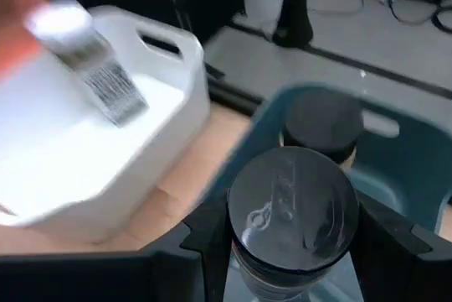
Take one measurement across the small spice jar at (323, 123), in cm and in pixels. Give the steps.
Actual span ≈ 4.1 cm
Endpoints: (287, 110), (358, 136)
Span in the image = √((358 − 287)² + (136 − 110)²) = 76 px
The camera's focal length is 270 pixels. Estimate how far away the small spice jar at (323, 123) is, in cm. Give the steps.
Distance from the camera = focal length × actual span ÷ span in the image = 270 × 4.1 ÷ 76 = 14.6 cm
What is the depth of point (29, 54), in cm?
32.9
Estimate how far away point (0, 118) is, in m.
0.233
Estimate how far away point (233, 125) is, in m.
0.292
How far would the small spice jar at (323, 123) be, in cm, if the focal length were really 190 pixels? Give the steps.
Distance from the camera = focal length × actual span ÷ span in the image = 190 × 4.1 ÷ 76 = 10.2 cm
